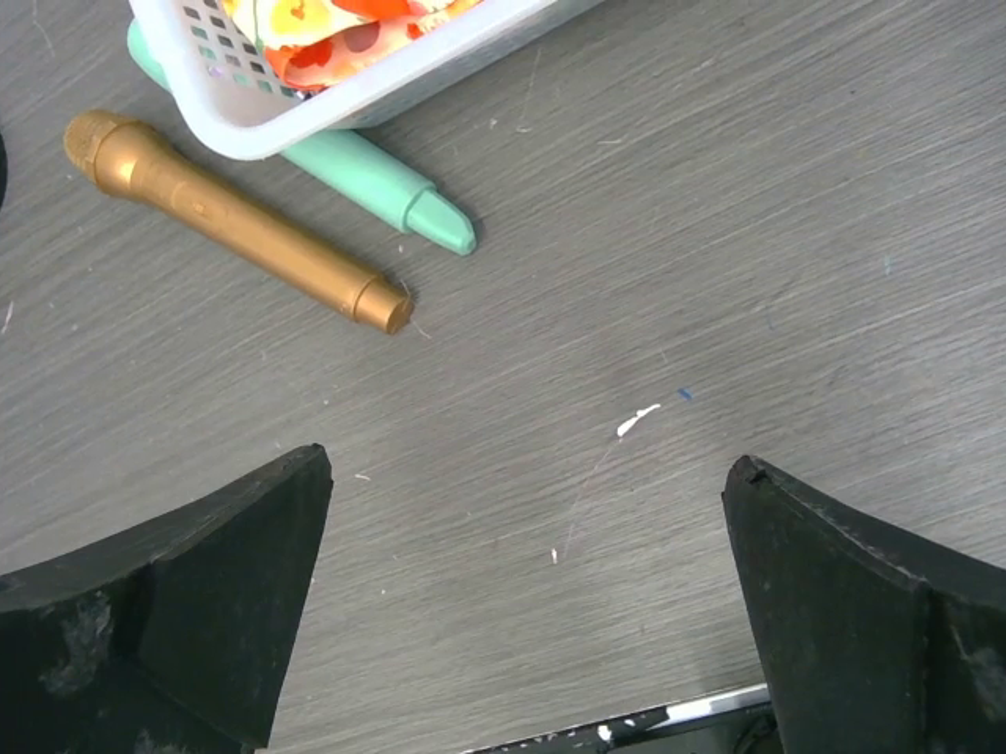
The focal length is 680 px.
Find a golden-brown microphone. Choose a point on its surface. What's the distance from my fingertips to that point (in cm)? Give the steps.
Where the fingertips would meet: pixel (523, 467), depth ≈ 14.9 cm
Golden-brown microphone: pixel (117, 148), depth ≈ 38.5 cm
Forward = object depth − fingertip depth = 38.5 − 14.9 = 23.6 cm
Right of the fingertips ≈ -23.7 cm
Down from the fingertips ≈ -15.4 cm
Distance = √(forward² + right² + down²) = √(23.6² + (-23.7)² + (-15.4)²) = 36.8 cm
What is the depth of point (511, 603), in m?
0.387
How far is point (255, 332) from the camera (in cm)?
41.9
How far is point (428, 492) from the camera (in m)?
0.395
